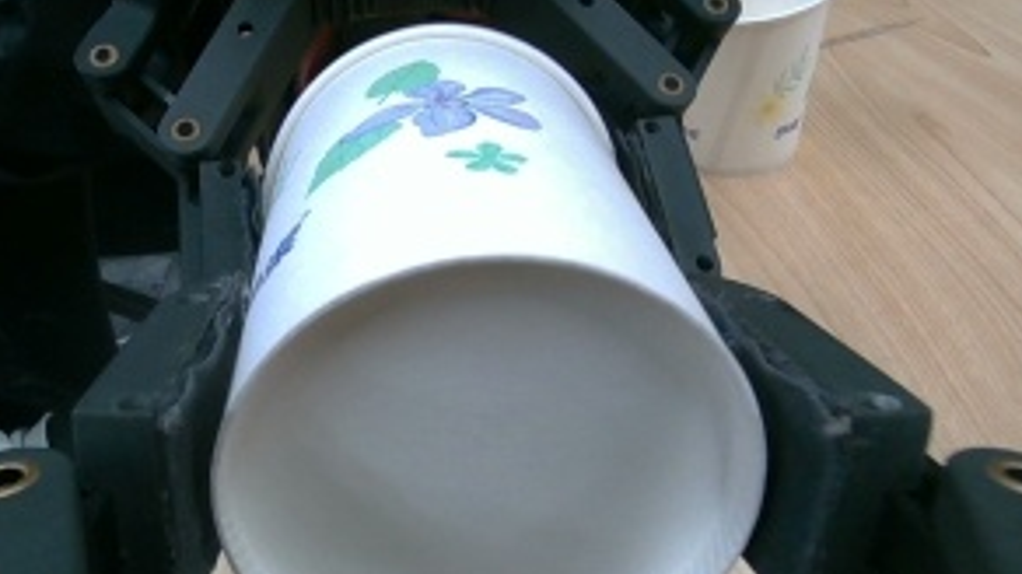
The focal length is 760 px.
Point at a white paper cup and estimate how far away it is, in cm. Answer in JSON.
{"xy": [488, 474], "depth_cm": 7.5}
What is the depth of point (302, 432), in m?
0.07
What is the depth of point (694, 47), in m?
0.15
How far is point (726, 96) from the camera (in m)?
0.33
